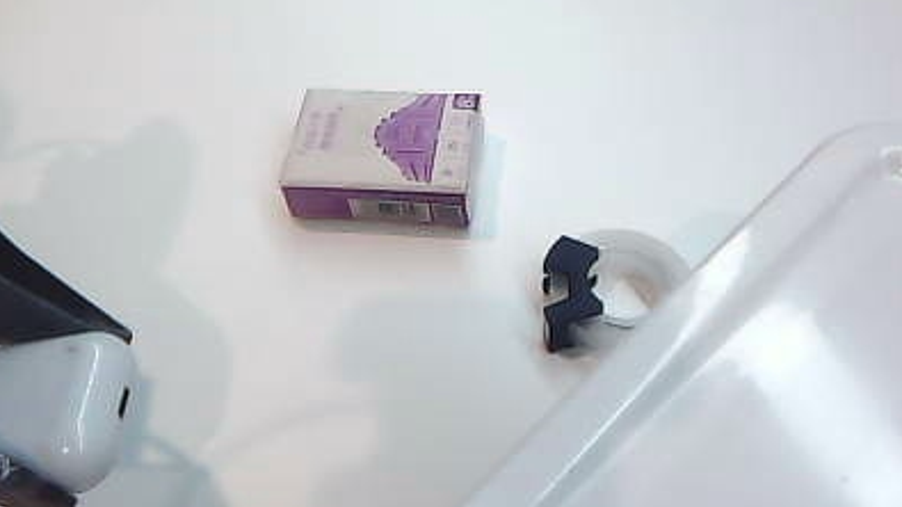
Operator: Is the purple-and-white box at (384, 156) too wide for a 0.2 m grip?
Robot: No
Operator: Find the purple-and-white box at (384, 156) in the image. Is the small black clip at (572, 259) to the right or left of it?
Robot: Right
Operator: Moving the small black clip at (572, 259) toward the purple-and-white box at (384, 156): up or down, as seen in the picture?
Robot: Up
